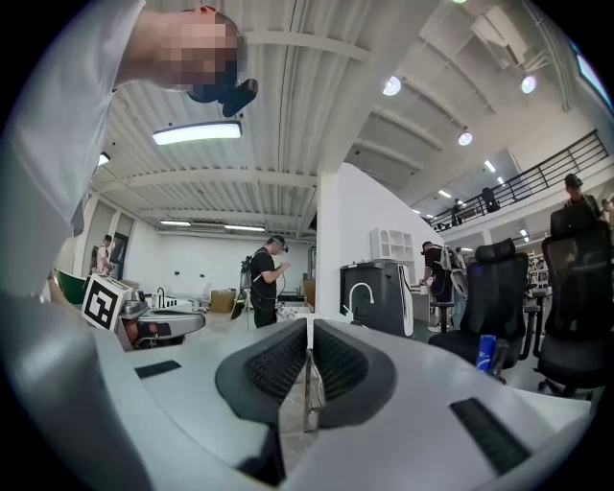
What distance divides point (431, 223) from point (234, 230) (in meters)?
8.13

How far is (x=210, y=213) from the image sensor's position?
3388 millimetres

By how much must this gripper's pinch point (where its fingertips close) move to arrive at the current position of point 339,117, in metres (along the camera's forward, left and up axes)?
(1.123, -0.291, 1.472)

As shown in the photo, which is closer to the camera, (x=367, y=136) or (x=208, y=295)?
(x=208, y=295)

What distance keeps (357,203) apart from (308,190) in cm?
106.7

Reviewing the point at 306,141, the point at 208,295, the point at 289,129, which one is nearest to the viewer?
the point at 289,129

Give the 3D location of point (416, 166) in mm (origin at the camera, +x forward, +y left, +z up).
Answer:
(5062, -4599, 3650)

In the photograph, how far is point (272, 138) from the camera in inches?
62.38

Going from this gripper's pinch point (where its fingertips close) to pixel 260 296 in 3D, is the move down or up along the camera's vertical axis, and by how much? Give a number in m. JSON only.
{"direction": "down", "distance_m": 0.528}

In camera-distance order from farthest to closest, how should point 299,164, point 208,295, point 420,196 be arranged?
point 420,196 > point 208,295 > point 299,164

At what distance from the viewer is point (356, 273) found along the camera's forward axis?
1.48m

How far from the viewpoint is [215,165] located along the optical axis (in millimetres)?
1927

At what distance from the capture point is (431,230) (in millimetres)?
3434

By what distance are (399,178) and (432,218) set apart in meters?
2.40

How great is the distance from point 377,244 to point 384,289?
1.63 metres

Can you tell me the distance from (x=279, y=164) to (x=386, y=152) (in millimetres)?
5016

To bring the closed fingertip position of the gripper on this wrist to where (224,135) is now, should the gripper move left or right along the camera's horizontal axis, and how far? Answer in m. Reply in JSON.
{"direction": "left", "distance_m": 0.938}

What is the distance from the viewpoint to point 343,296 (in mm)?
1613

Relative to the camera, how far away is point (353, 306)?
1.41m

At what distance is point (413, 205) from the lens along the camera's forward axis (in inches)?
233.10

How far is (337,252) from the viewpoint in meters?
1.69

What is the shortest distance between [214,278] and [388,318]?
4964 millimetres

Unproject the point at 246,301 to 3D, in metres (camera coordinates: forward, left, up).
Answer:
(1.751, 0.882, -0.700)

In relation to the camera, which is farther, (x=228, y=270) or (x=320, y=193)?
(x=228, y=270)

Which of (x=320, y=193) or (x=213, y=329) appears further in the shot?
(x=213, y=329)

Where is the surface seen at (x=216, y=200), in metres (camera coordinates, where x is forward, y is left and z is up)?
(2.991, 2.305, 1.146)

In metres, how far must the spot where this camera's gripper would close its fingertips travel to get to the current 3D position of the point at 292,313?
1.77
